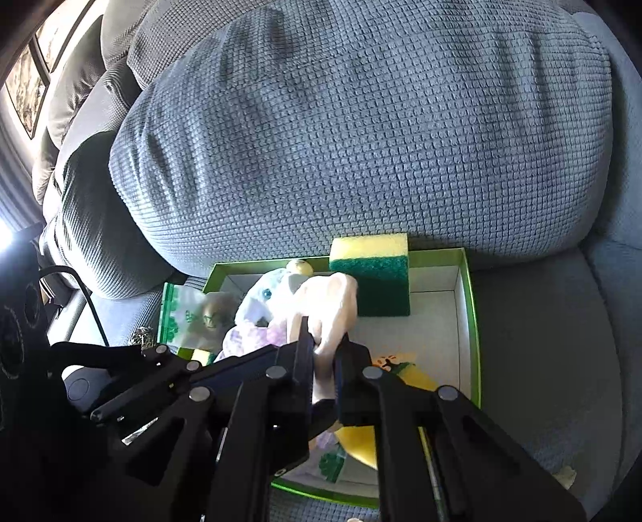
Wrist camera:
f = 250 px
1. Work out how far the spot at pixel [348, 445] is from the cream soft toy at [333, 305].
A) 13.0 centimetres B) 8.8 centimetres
B
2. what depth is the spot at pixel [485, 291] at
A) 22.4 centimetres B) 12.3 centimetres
A
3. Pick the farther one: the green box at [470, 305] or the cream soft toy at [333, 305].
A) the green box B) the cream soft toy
A
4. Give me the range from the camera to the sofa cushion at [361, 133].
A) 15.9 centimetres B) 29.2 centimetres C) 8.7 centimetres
A
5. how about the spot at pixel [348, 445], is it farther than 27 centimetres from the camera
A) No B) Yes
A
